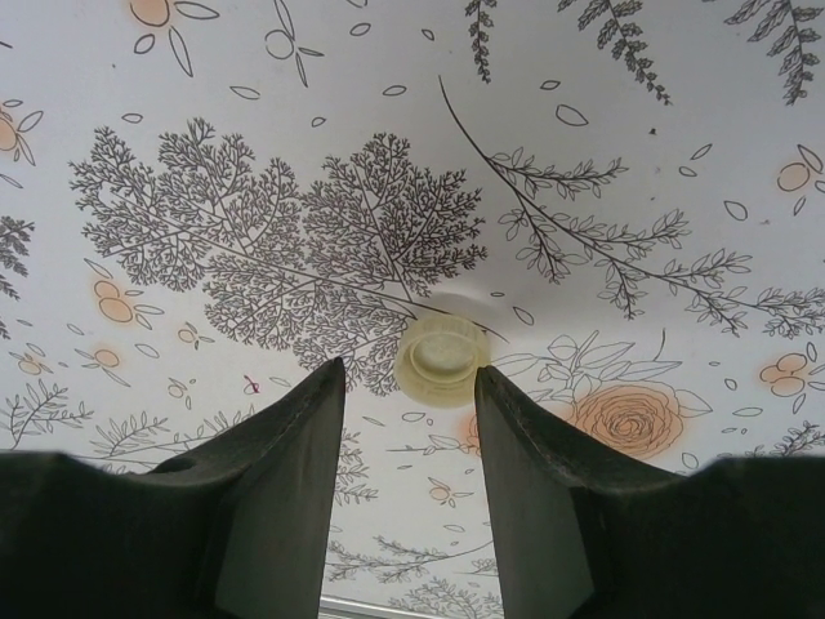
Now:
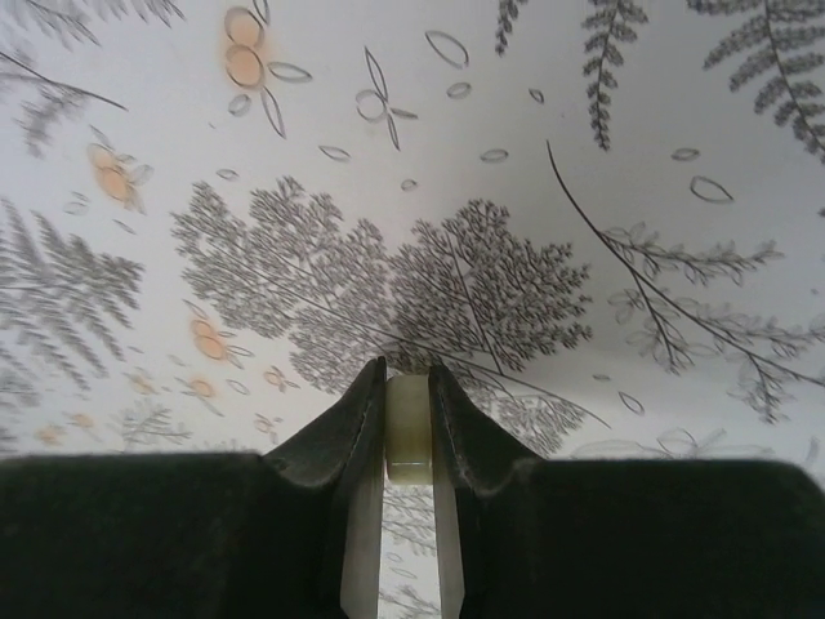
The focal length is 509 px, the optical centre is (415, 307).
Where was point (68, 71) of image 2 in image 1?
out of view
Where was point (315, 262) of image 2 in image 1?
[228, 205]
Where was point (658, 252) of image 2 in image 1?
[535, 173]
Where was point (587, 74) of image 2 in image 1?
[468, 15]
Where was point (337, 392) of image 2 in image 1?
[254, 343]
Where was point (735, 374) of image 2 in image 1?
[602, 278]
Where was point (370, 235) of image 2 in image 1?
[283, 174]
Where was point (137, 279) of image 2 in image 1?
[27, 240]
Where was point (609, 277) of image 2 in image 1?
[497, 199]
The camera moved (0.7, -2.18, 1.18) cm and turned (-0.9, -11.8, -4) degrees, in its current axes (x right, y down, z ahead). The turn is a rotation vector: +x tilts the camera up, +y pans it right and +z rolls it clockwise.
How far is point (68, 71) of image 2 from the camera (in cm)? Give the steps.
In image 1: out of view, so can't triangulate
Depth ~ 13.1 cm
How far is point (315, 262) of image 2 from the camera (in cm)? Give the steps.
In image 1: (228, 205)
Lens distortion: small
Corrected for the turn = (228, 205) rotated by (0.9, 11.8, 4) degrees = (347, 193)
Disparity in y = 193 - 262 = -69 px
Pixels from centre = 193 - 307 = -114 px
Depth = (focal length * move down - pixels from centre * move ahead) / disparity = (509 * (-2.18) - (-114) * 1.18) / (-69) = (-1109.62 - (-134.52)) / (-69) = -975.1 / (-69) = 14.1 cm
